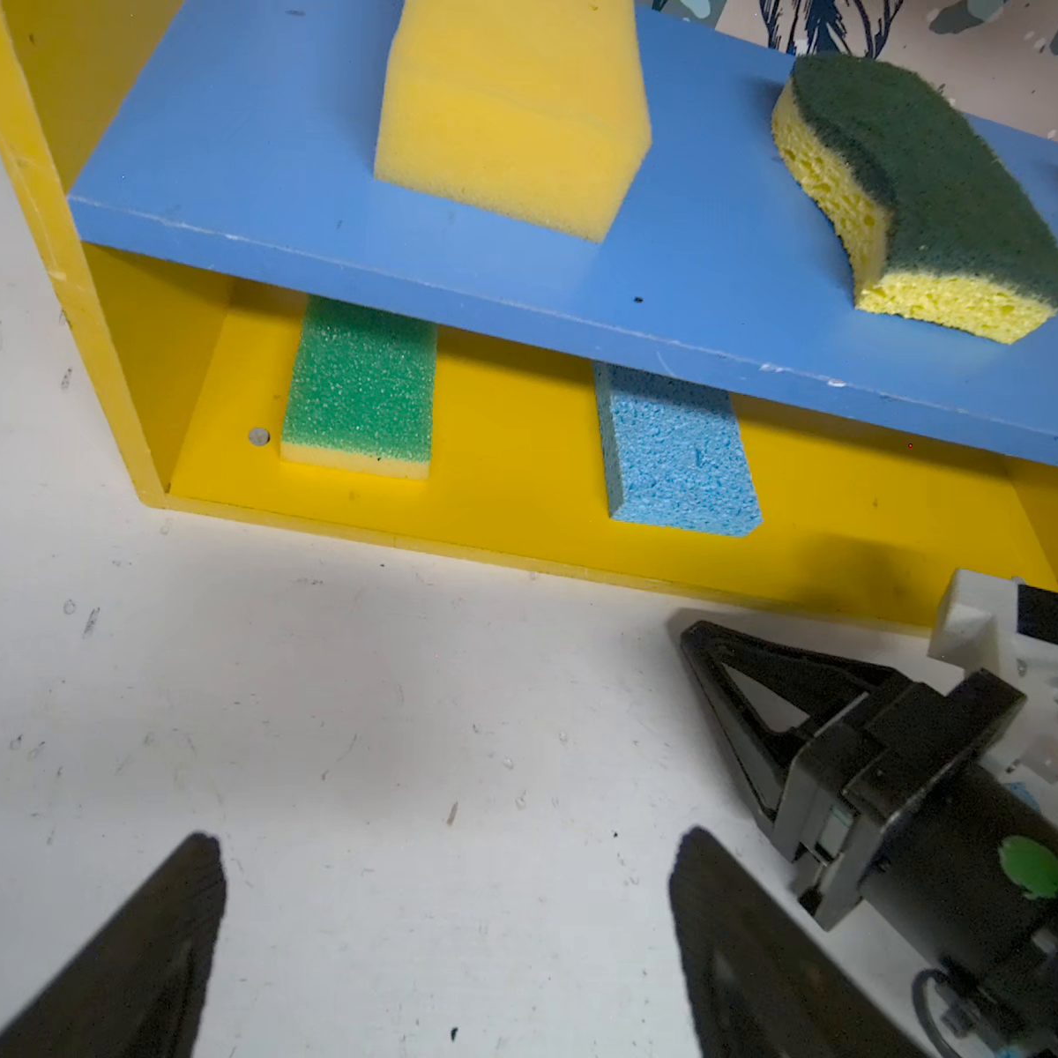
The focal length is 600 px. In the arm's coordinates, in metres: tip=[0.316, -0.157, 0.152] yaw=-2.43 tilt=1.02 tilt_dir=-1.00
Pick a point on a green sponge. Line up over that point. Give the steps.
Green sponge: at (361, 384)
Where the gripper would land: (348, 879)
Error right in the image ~ -0.011 m (measured in the arm's xy plane; from this camera angle, the point appears right of the landing spot)
Error up in the image ~ 0.186 m
Image right, in the arm's axes = (cos(yaw), sin(yaw)) = (cos(-2.43), sin(-2.43)) = (-0.757, -0.653)
Image up, in the arm's axes = (-sin(yaw), cos(yaw)) = (0.653, -0.757)
Move = error right * image right + error up * image up = -0.011 * (-0.757, -0.653) + 0.186 * (0.653, -0.757) = (0.130, -0.134) m
Target = tip + move = (0.316, -0.157) + (0.130, -0.134) = (0.446, -0.291) m
Length of the move = sqrt(0.130**2 + (-0.134)**2) = 0.187 m
Lined up before the move (within 0.02 m)? 0.187 >= 0.02, so no
